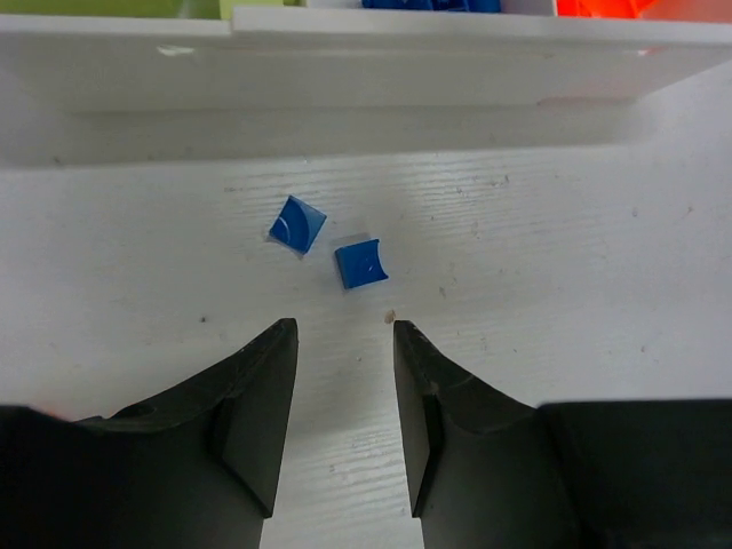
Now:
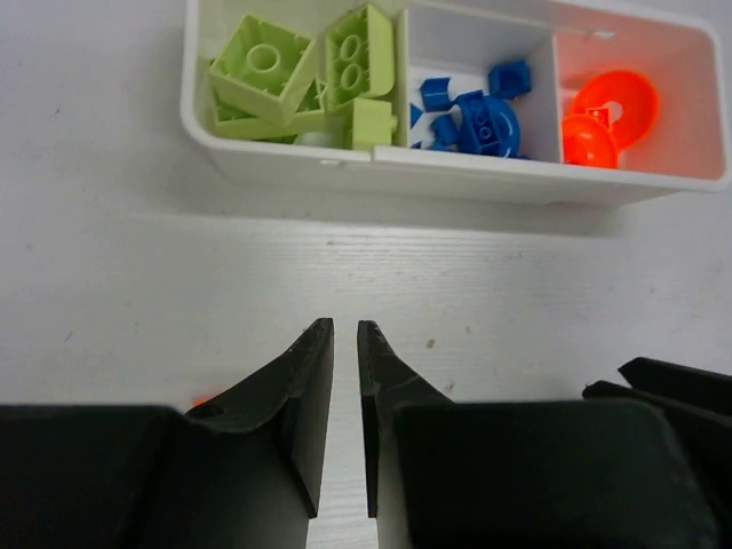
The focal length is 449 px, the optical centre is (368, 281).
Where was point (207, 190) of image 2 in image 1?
[28, 130]
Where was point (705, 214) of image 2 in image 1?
out of view
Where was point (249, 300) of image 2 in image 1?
[116, 285]
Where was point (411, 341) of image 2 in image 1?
[362, 316]
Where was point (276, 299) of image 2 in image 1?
[156, 279]
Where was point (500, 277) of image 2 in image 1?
[481, 213]
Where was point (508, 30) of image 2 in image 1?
out of view
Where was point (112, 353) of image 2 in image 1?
out of view
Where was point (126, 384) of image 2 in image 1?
out of view
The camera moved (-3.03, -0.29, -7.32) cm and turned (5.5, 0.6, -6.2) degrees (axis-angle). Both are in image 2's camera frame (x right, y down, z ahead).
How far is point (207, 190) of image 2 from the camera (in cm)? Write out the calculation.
In image 1: (28, 130)
Lens distortion: small
Without the rotation = (28, 130) rotated by (-5.5, -0.6, 6.2) degrees = (47, 141)
Shift in x = 47 − 207 = -160 px
Pixels from centre = 47 − 368 = -321 px
Depth = (focal length × move right − pixels from centre × move ahead) / shift = (449 × (-3.03) − (-321) × (-7.32)) / (-160) = (-1360.47 − 2349.72) / (-160) = -3710.19 / (-160) = 23.2 cm
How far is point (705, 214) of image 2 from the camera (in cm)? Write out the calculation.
In image 1: out of view, so can't triangulate
Estimated depth ≈ 31.1 cm
